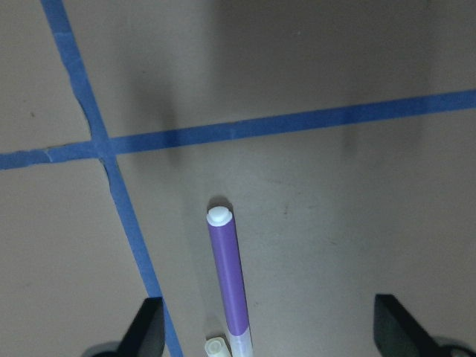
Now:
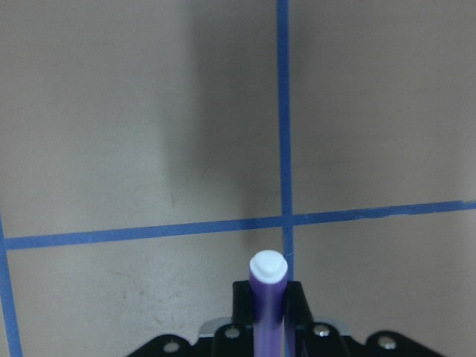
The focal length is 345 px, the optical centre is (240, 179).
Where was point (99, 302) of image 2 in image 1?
[248, 220]
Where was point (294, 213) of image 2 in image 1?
out of view
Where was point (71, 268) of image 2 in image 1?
[208, 178]
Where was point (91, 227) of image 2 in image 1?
[234, 115]
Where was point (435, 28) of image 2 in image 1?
out of view
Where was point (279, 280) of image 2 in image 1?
moved
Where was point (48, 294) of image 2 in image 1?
[180, 213]
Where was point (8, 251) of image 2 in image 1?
[118, 157]
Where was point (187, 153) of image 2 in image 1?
out of view
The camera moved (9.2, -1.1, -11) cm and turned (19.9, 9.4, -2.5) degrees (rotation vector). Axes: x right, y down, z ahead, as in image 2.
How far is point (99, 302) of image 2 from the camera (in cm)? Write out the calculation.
Match in image 1: (248, 220)
Lens distortion: small
Without the rotation = (248, 220) rotated by (-19.9, -9.4, 2.5) degrees = (183, 353)
Shift in x = 183 - 99 = 84 px
Pixels from centre = 183 - 240 = -57 px
Depth = (focal length · move right - pixels from centre · move ahead) / shift = (345 · 9.2 - (-57) · (-11)) / 84 = (3174 - 627) / 84 = 2547 / 84 = 30.3 cm
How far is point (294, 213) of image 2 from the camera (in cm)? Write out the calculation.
Match in image 1: out of view, so can't triangulate
Estimated depth ≈ 31.4 cm
